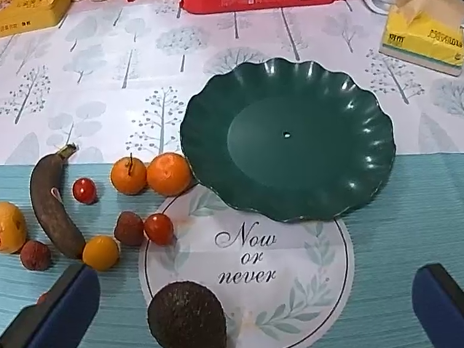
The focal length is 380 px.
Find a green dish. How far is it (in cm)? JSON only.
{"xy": [290, 142], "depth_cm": 43.0}
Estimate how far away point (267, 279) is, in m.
0.334
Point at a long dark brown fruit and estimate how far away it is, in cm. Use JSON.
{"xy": [58, 225], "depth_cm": 32.8}
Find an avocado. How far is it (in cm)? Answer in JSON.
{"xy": [187, 323], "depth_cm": 25.5}
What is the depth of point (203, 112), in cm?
44.3
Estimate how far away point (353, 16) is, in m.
0.635
